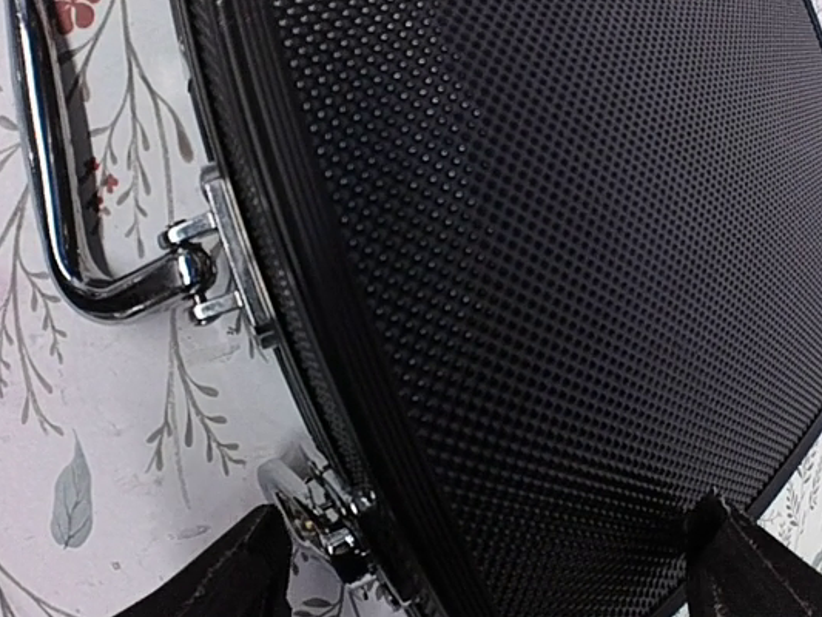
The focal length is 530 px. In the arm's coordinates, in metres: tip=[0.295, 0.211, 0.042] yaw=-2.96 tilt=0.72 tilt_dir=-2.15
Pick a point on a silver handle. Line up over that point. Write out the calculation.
Silver handle: at (181, 272)
Going straight down, the gripper lands at: (487, 534)
Gap right in the picture ≈ -0.053 m
Gap up in the picture ≈ 0.051 m
Picture right, in the arm's axes = (cos(yaw), sin(yaw)) = (cos(-2.96), sin(-2.96)) = (-0.984, -0.181)
Picture up, in the arm's axes = (-sin(yaw), cos(yaw)) = (0.181, -0.984)
Move = gap right * picture right + gap up * picture up = -0.053 * (-0.984, -0.181) + 0.051 * (0.181, -0.984) = (0.061, -0.041) m
New position = tip + move = (0.295, 0.211) + (0.061, -0.041) = (0.356, 0.170) m
Distance to move = sqrt(0.061^2 + (-0.041)^2) = 0.073 m
Lined up before moving (within 0.02 m)? 0.073 >= 0.02, so no
